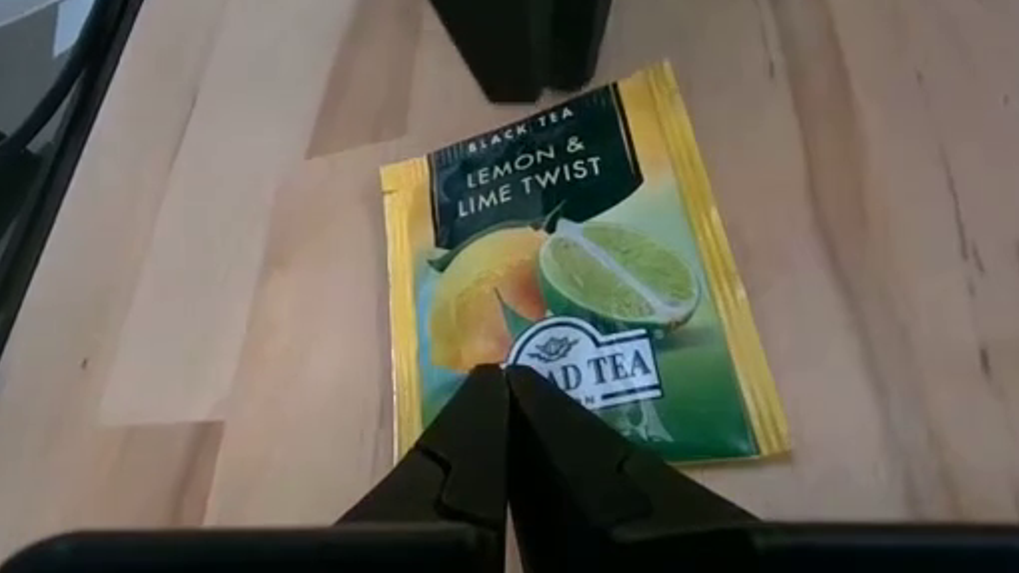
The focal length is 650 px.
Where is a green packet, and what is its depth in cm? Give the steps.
Position in the image: (562, 256)
Endpoints: (393, 362), (730, 255)
Size in the image = sqrt((730 - 393)**2 + (362 - 255)**2) = 354 px
Actual size ~ 5.8 cm
Depth = focal length * actual size / size in the image = 650 * 5.8 / 354 = 10.6 cm
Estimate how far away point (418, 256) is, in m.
0.121
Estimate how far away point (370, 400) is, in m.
0.114
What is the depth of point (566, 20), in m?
0.125
